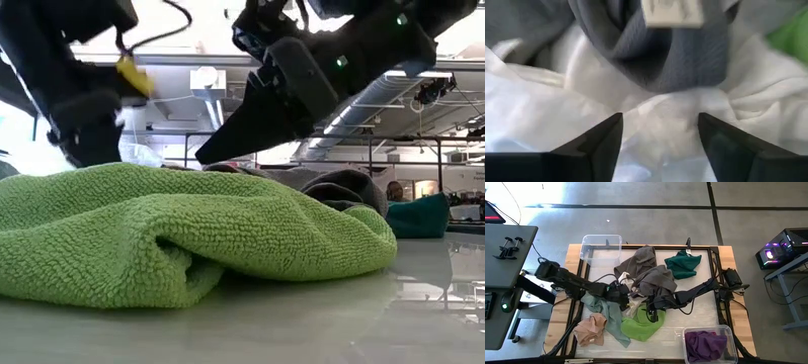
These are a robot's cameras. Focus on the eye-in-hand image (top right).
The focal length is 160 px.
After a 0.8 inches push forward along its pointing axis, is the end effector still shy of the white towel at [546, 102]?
no
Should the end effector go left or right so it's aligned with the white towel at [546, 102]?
left
